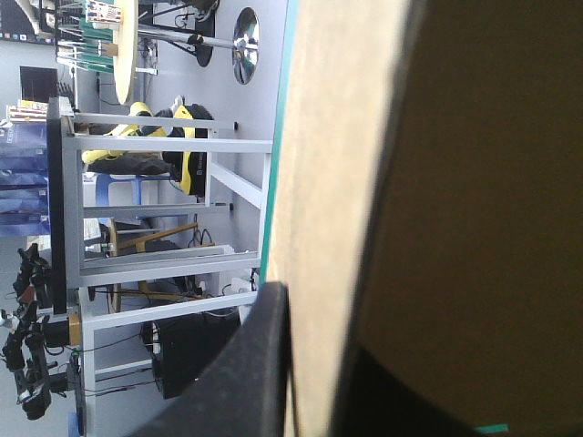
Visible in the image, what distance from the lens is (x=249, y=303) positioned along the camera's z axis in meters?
2.14

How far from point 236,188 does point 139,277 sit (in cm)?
82.3

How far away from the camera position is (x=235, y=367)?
0.254ft

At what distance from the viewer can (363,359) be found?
0.08 m

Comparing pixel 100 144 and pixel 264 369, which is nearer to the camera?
pixel 264 369

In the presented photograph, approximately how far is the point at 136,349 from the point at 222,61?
1.84 meters

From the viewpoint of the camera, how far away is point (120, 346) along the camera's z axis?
271.1cm

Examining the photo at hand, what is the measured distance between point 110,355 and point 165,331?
0.71 metres

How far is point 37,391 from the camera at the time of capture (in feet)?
6.34

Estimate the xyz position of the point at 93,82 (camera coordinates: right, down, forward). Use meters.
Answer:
(-1.656, -0.971, 3.871)

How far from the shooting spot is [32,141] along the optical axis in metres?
2.26

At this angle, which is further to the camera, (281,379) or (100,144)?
(100,144)

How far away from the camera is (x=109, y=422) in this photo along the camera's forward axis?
2.60 meters

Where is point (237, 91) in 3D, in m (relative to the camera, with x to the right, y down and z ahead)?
(-0.291, -0.604, 2.598)

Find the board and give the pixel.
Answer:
(337, 182)

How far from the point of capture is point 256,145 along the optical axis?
204.2cm

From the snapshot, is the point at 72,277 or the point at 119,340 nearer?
the point at 72,277

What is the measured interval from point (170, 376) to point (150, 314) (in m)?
0.46
